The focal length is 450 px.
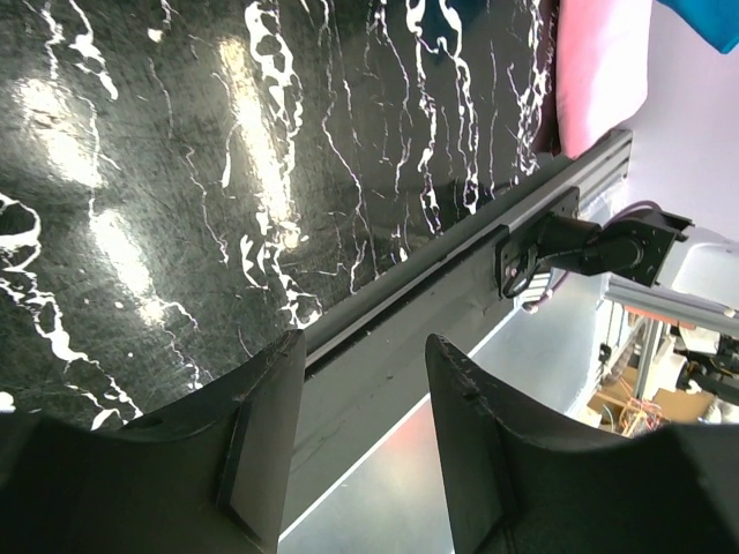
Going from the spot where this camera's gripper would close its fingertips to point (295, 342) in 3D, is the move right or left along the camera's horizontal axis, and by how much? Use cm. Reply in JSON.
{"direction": "left", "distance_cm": 2.0}

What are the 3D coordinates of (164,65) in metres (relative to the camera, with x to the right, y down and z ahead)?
(-0.100, -0.105, 0.216)

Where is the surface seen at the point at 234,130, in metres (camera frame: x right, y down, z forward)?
(-0.076, -0.084, 0.250)

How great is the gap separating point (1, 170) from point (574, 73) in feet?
1.674

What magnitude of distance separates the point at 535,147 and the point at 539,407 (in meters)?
0.481

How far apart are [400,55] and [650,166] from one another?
596 millimetres

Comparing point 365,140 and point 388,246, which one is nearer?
point 365,140

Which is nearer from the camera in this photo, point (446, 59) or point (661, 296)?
point (446, 59)

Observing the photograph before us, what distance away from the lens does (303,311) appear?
32.5 cm

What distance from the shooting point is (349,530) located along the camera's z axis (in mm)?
446

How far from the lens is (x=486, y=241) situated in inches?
18.97

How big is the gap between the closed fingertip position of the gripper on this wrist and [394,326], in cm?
25.8

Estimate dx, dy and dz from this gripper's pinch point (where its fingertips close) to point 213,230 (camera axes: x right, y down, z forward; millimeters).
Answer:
(-89, -49, 108)

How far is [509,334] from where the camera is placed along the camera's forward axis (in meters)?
0.588

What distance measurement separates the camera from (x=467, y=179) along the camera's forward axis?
425 mm

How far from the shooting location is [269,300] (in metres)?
0.301

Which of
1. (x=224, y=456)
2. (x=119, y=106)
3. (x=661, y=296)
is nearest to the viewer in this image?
(x=224, y=456)

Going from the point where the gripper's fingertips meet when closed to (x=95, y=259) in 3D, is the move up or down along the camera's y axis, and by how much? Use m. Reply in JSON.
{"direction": "up", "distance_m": 0.030}

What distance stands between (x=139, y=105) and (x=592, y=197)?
25.13 inches

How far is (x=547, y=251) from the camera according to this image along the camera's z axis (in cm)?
53.4

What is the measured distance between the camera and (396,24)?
1.024 ft

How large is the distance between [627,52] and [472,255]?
340 millimetres

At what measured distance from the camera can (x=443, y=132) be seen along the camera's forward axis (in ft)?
1.253

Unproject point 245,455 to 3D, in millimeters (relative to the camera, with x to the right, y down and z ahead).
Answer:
(-22, 31, 80)

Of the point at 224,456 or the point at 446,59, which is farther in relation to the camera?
the point at 446,59

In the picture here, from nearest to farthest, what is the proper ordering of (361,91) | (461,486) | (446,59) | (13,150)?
1. (461,486)
2. (13,150)
3. (361,91)
4. (446,59)

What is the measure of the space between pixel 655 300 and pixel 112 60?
0.876 m
